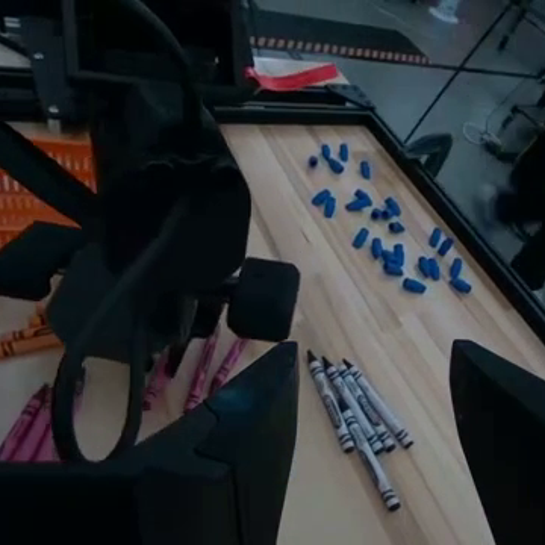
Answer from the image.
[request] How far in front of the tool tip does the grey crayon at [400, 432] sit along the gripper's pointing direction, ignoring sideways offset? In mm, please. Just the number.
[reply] 229
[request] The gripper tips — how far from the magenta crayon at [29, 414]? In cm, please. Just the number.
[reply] 29.8
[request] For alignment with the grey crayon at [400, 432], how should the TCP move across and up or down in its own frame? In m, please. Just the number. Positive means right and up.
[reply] [+0.046, -0.200]
